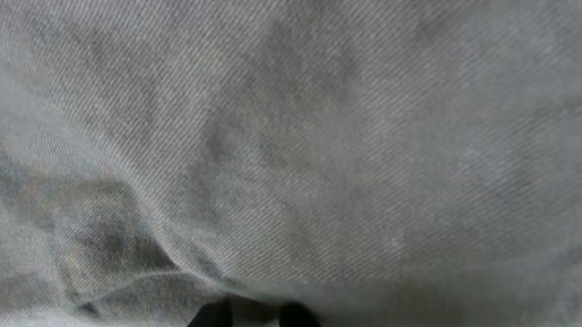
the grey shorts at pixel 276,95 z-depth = 7.4 cm
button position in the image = not in this picture
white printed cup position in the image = no white printed cup visible
